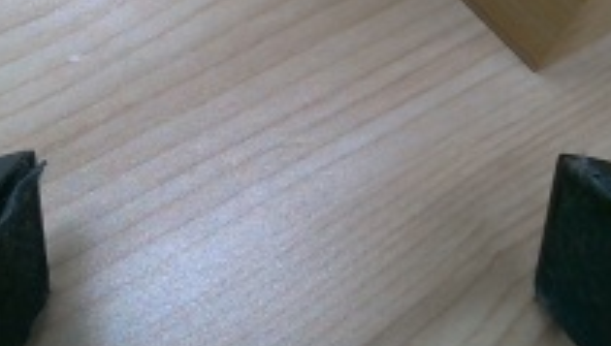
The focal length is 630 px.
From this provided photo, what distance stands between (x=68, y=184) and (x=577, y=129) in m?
0.094

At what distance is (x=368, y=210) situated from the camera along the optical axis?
11.2cm

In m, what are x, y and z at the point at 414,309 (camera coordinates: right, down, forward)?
(0.017, 0.022, 0.105)

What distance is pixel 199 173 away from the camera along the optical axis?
11.2 centimetres

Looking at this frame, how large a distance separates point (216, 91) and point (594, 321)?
0.073 metres

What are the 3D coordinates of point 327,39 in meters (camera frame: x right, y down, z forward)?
(0.004, -0.027, 0.128)

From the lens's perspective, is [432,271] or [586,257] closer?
[586,257]

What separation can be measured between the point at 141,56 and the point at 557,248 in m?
0.081

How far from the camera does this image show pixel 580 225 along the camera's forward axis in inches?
3.40

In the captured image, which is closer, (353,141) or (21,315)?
(21,315)

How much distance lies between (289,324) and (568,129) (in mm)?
64

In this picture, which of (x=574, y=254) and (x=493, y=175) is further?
(x=493, y=175)

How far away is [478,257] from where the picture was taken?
110 millimetres

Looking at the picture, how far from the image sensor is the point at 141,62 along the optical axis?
4.76 inches

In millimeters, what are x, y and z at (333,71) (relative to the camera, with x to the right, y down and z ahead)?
(5, -20, 124)

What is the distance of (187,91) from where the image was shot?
0.391ft

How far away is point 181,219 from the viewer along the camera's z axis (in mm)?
107

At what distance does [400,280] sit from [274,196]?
0.083ft

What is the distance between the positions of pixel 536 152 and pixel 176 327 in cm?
7.2

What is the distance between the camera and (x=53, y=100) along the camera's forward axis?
0.379 ft

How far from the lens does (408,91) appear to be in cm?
12.4
